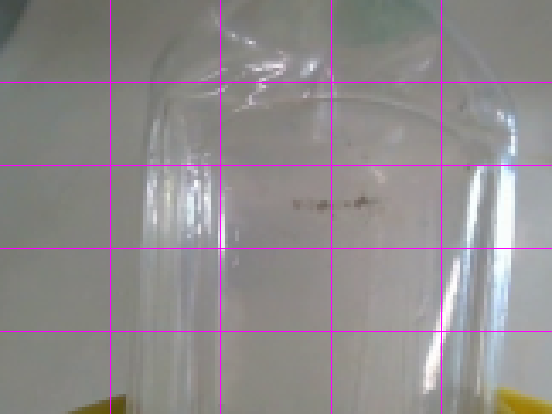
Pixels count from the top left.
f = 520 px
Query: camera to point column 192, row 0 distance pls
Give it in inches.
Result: about 8.4 inches
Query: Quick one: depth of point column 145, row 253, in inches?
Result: about 7.8 inches
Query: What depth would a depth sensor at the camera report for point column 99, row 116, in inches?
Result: about 8.0 inches
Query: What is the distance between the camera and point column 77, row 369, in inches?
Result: about 7.5 inches
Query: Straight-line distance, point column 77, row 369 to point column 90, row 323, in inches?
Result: about 0.7 inches
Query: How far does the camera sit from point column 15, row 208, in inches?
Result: about 7.7 inches
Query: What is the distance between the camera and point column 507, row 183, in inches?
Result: about 8.5 inches
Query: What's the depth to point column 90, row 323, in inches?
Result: about 7.6 inches
